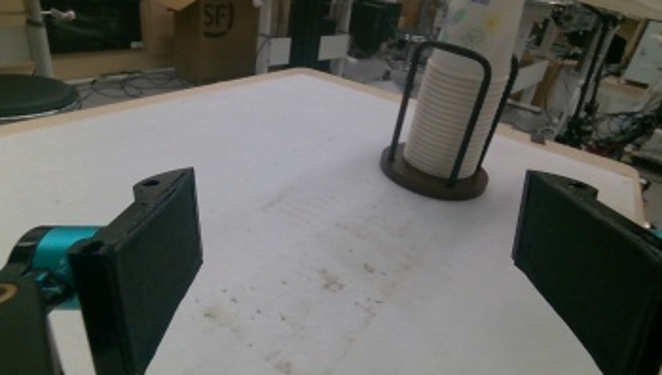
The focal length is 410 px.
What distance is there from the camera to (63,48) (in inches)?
88.73

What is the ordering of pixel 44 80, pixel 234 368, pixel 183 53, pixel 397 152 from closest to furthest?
pixel 234 368, pixel 397 152, pixel 44 80, pixel 183 53

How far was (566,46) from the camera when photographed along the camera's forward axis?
303.0cm

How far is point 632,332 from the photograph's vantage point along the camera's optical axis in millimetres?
66

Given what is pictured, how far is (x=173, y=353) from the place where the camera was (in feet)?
0.65

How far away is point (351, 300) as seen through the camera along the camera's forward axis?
0.25 meters

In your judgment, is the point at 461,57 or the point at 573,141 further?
the point at 573,141

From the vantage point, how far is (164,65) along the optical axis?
278.2 cm

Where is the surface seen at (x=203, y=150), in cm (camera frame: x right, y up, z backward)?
(-12.4, 3.6, -39.8)

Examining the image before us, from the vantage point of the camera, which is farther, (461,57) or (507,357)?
(461,57)

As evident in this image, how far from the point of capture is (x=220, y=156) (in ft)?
1.29

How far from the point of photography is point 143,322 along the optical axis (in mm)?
66

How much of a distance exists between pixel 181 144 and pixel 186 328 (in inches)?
9.18

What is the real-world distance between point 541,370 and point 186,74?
2794mm

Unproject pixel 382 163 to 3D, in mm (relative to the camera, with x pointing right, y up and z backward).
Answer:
(51, 24, -418)

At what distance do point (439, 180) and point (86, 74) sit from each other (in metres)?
2.62

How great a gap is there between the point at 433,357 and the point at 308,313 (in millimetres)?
72
